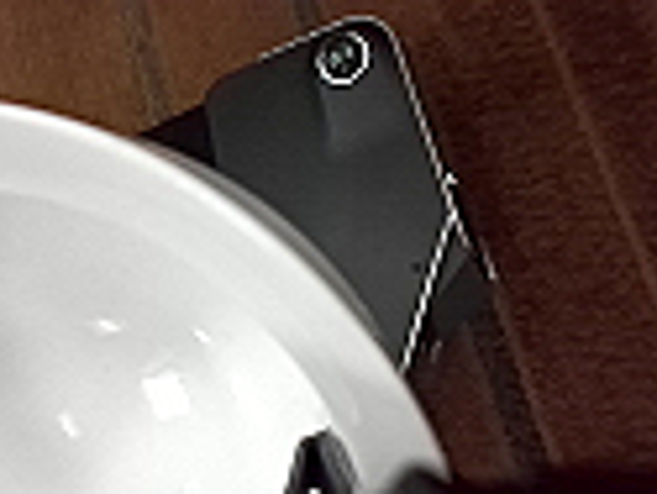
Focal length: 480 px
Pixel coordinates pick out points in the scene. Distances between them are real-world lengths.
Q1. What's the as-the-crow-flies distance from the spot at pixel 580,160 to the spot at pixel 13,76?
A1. ~115.7 centimeters

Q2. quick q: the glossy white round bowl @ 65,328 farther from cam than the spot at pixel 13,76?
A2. no

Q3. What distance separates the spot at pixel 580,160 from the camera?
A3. ~69.3 centimeters

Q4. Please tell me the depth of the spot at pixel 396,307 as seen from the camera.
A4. ~43.1 centimeters

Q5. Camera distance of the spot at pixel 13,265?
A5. ~14.1 centimeters

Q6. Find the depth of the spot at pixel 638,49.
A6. ~68.3 centimeters

